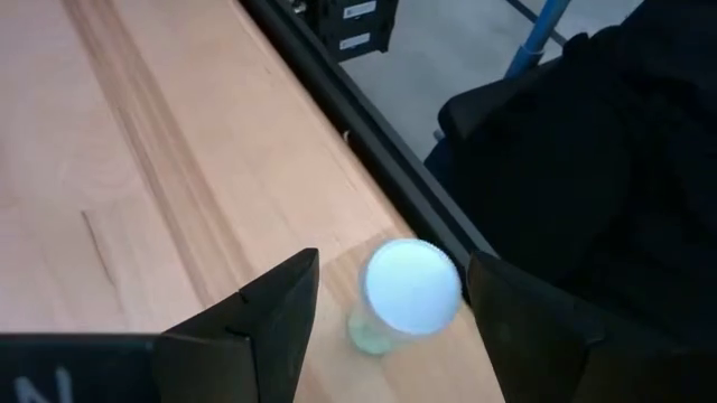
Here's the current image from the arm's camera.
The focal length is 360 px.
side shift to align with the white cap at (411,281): 0.3 cm to the right
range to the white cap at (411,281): 9.7 cm
